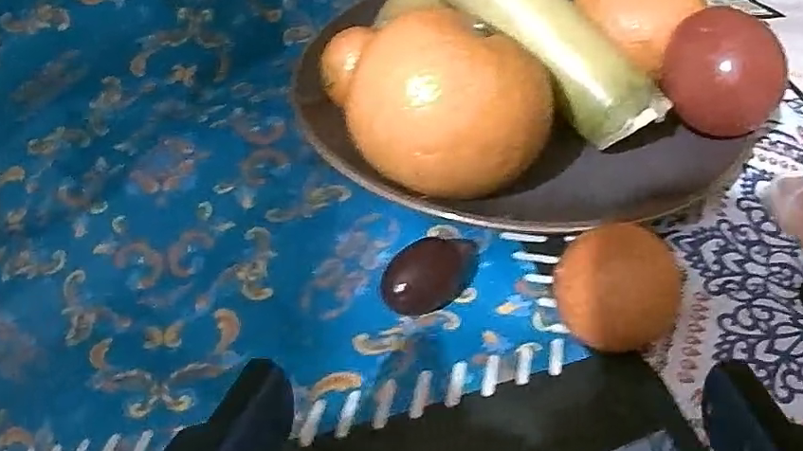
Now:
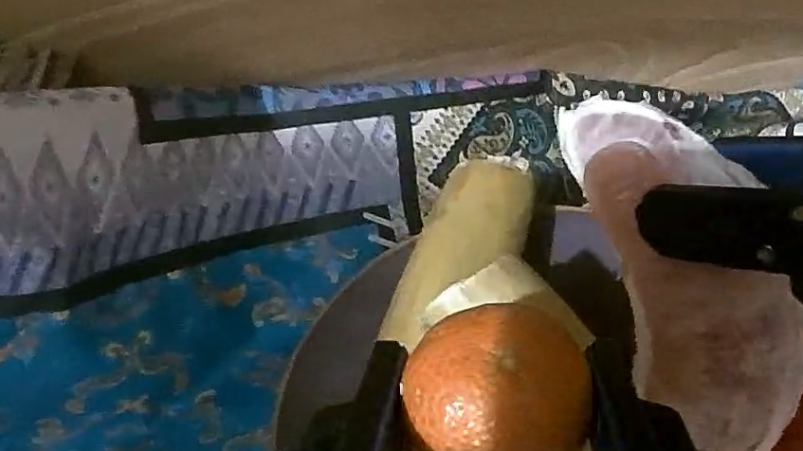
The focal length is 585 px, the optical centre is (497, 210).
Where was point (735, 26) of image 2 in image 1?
out of view
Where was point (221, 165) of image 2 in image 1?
out of view
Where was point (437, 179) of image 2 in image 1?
out of view
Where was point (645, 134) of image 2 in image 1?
moved
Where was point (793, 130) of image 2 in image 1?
out of view
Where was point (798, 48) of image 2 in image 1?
out of view
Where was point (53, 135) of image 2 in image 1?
out of view
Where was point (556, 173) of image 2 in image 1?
out of view
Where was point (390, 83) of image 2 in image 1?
out of view
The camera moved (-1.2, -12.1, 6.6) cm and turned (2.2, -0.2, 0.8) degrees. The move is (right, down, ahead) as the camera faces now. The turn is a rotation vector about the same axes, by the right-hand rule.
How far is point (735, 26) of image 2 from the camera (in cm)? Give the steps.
Match in image 1: out of view, so can't triangulate
Depth by eye ≈ 30.2 cm
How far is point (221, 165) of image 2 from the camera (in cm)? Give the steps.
Match in image 1: out of view, so can't triangulate
Depth by eye ≈ 20.5 cm
